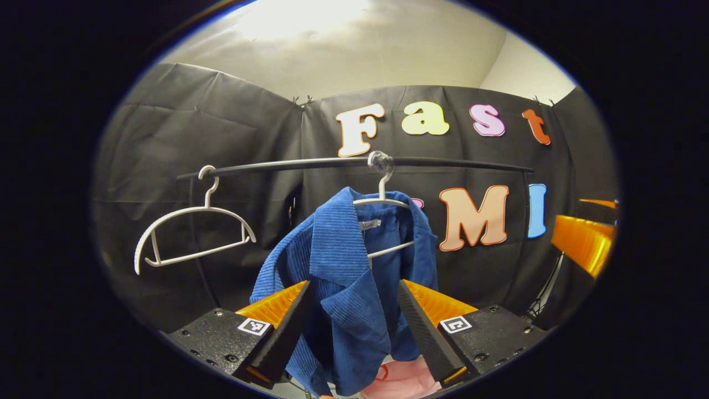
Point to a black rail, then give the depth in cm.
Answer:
[310, 163], 25.9 cm

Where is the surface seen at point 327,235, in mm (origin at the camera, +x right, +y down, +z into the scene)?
(-27, 37, 167)

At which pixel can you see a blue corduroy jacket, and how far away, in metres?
(346, 288), 0.151 metres

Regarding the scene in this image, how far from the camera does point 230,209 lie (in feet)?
1.868

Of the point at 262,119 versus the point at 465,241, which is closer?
the point at 465,241

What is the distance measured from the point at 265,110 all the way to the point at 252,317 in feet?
3.369

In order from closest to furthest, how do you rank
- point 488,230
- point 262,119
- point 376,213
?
point 376,213 → point 488,230 → point 262,119

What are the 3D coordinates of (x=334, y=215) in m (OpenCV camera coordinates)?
(-0.022, 0.016, 0.182)

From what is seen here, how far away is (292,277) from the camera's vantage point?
14.7cm

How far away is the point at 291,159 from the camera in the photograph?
91.3cm

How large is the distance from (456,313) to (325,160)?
0.262m

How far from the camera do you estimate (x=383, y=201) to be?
262 millimetres

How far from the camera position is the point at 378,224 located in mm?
270

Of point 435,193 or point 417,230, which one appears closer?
point 417,230

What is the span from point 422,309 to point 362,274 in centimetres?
8.0

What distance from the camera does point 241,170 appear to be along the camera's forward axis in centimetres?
24.8

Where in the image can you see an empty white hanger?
(188, 233)

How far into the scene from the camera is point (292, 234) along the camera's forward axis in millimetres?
161

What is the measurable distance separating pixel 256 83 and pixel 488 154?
4.063ft

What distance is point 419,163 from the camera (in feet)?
0.910
